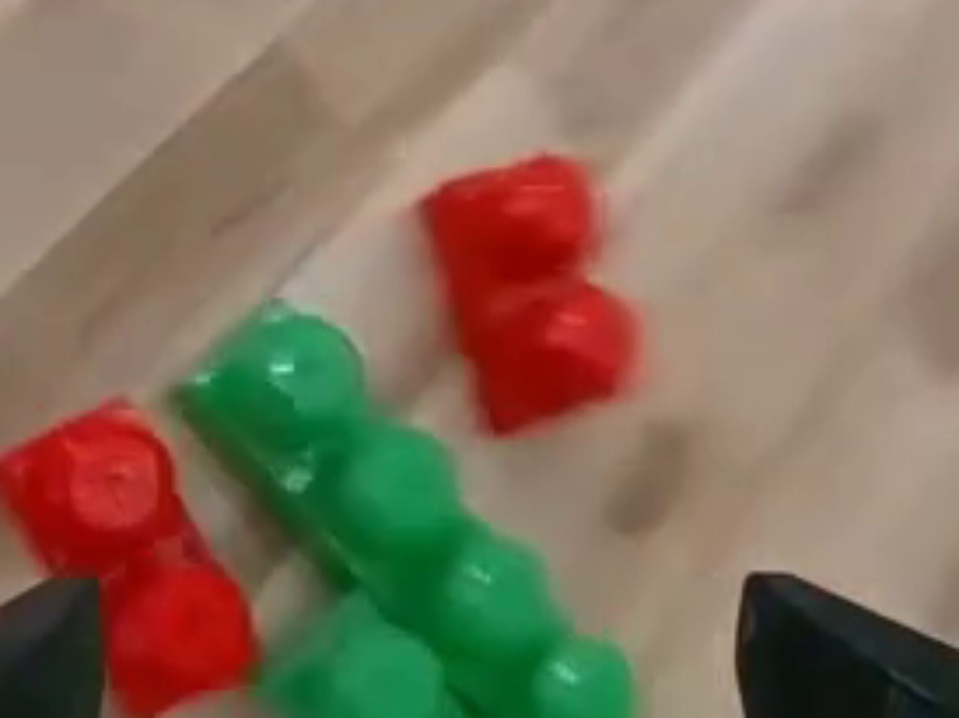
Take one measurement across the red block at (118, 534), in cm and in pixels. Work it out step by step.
Real span ≈ 5.8 cm
Edges: (56, 427), (208, 687)
Span in pixels = sqrt((208 - 56)^2 + (687 - 427)^2) = 301 px
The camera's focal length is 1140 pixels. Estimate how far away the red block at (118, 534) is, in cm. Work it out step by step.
Depth = focal length * real span / span in pixels = 1140 * 5.8 / 301 = 22.0 cm
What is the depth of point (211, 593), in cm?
22.0
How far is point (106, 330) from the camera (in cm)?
25.6
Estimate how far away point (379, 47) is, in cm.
28.9
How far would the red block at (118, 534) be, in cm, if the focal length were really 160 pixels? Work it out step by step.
Depth = focal length * real span / span in pixels = 160 * 5.8 / 301 = 3.1 cm
